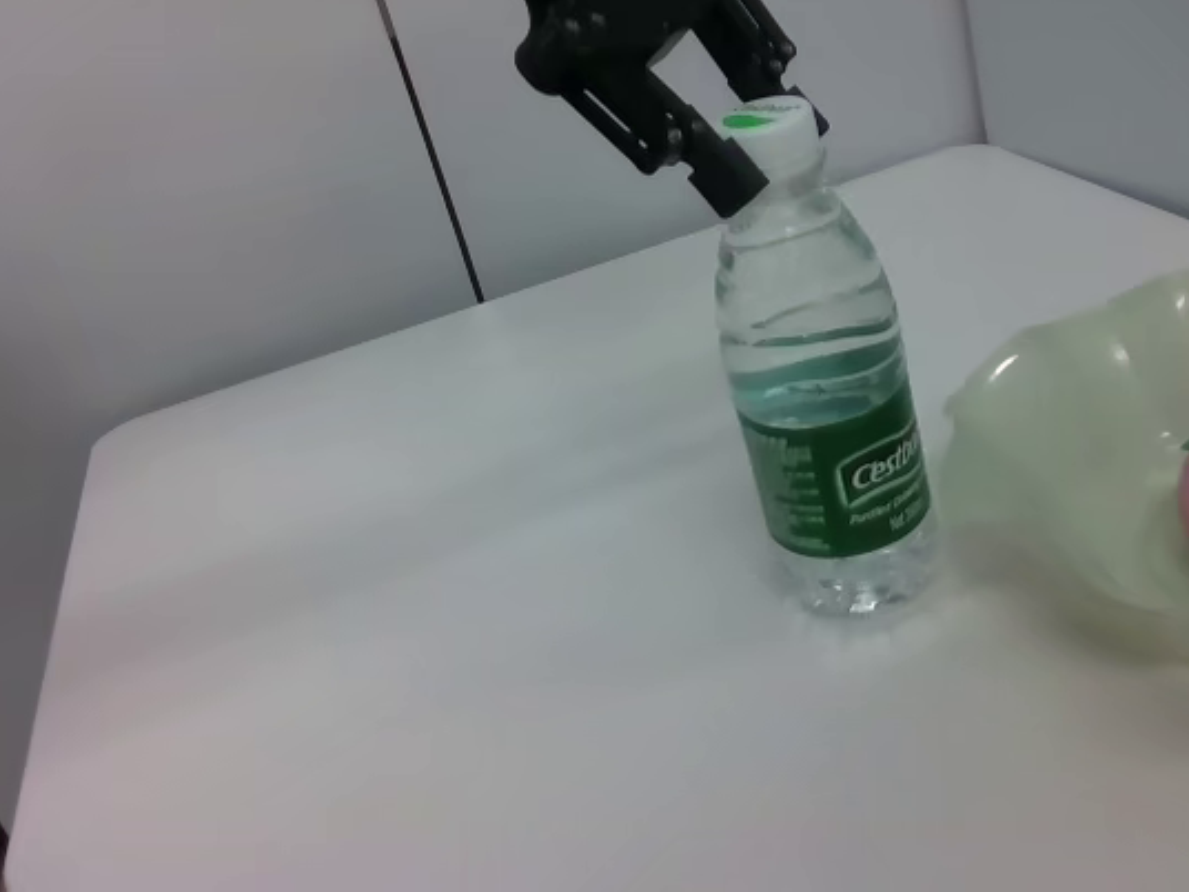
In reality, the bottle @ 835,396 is 5.8cm wide.
